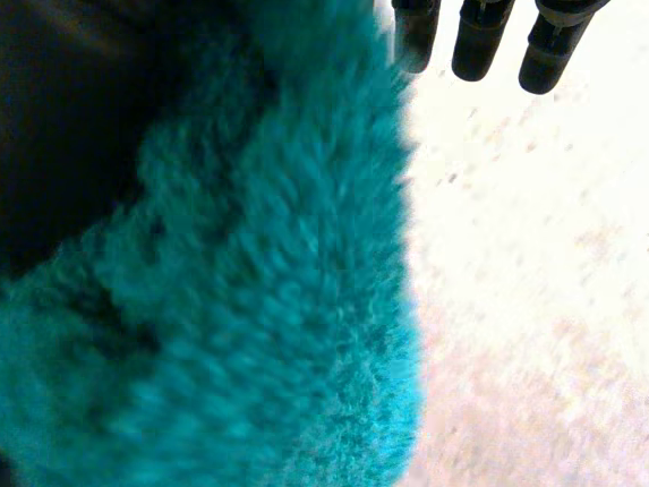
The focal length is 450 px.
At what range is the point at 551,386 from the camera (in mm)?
576

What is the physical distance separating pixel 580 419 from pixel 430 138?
0.415 meters

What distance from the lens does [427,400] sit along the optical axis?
56.8cm

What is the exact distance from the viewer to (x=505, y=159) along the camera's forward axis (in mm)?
565

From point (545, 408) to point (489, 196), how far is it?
0.933 ft

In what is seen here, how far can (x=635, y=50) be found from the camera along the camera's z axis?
57.1cm

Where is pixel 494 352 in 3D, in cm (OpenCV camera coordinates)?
(21.8, 14.0, 57.0)

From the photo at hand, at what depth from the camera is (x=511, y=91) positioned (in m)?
0.563

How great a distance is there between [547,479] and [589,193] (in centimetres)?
37.7

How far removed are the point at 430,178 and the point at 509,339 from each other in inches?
9.05

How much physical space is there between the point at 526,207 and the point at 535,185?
0.032m

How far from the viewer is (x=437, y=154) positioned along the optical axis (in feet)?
1.837

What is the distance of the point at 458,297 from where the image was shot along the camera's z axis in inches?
22.29

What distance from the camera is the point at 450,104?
1.835ft

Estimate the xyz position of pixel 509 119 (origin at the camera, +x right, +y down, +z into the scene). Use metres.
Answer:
(0.238, -0.160, 0.564)

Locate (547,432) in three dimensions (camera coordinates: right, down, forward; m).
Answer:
(0.290, 0.245, 0.577)

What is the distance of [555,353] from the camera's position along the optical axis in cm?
57.5

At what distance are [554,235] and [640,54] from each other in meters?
0.268
